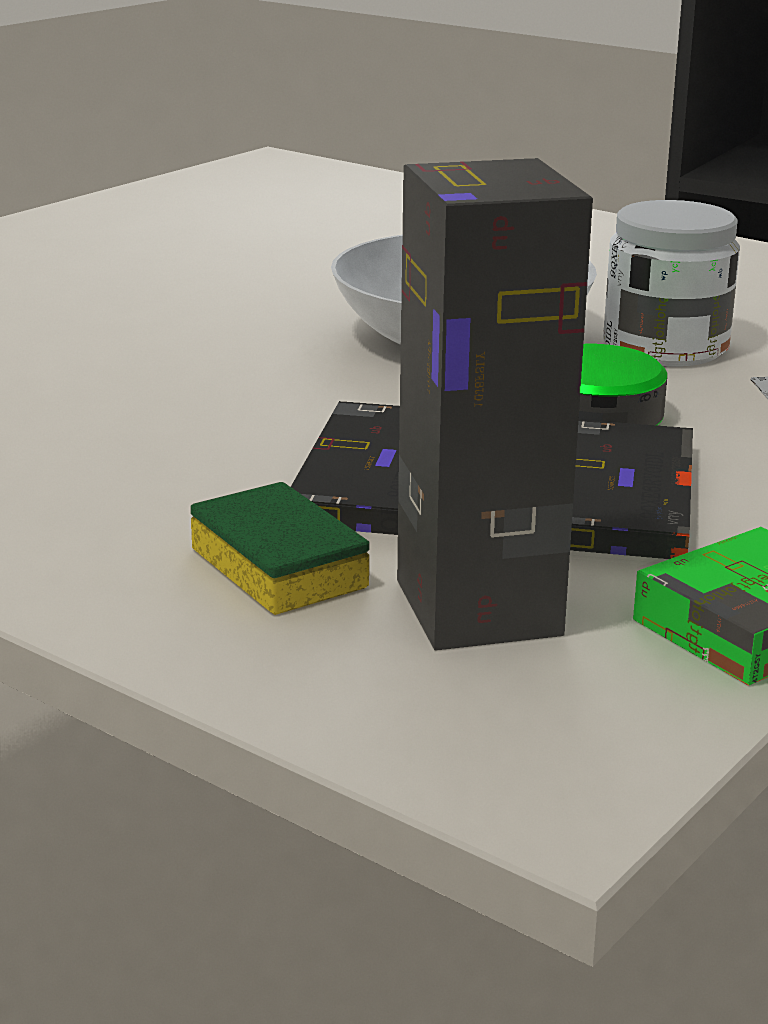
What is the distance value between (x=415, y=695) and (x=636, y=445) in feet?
0.941

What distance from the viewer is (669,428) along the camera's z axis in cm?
98.5

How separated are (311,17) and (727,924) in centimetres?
540.4

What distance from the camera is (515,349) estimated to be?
71.7 cm

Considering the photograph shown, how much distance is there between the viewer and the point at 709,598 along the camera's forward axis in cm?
76.4

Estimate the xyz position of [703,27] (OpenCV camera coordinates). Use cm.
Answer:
(38.7, -58.6, 199.5)

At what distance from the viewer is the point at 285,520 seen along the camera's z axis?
838 mm

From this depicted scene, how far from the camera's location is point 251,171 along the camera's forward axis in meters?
1.614

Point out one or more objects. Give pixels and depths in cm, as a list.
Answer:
- sponge [280, 547]: 81.0 cm

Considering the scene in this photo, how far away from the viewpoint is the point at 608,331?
1.143 meters

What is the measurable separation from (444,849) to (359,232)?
86.2 centimetres

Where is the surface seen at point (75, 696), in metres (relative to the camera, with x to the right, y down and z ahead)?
(-0.143, 0.085, 0.763)

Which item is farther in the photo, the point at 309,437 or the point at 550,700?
the point at 309,437

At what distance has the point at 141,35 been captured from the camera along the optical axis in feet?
19.571

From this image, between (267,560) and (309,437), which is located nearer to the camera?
(267,560)

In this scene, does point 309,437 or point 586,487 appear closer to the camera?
point 586,487

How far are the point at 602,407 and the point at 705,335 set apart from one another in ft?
0.521

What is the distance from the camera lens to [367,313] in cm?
111.1
